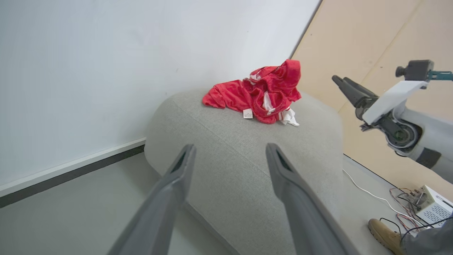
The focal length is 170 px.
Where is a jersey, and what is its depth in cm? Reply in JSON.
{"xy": [262, 94], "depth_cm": 47.4}
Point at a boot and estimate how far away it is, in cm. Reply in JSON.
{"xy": [384, 230], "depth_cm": 76.6}
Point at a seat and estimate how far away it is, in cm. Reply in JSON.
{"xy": [240, 152], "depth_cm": 40.2}
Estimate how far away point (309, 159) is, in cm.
43.6
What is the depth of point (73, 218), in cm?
44.1
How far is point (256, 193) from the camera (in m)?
0.373
